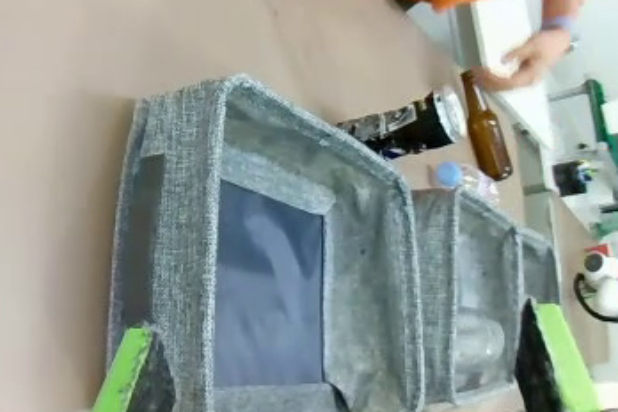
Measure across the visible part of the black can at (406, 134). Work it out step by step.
Actual size ≈ 4.6 cm
Opposite edges: (397, 108), (413, 153)
Size in the image = sqrt((413 - 397)^2 + (153 - 108)^2) = 48 px
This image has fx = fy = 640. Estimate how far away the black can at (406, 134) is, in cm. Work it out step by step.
Distance from the camera = focal length * actual size / size in the image = 640 * 4.6 / 48 = 61.3 cm
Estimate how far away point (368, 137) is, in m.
0.625
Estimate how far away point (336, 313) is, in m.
0.575
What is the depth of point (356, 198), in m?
0.597
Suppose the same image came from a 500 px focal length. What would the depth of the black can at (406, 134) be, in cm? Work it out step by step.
Distance from the camera = focal length * actual size / size in the image = 500 * 4.6 / 48 = 47.9 cm
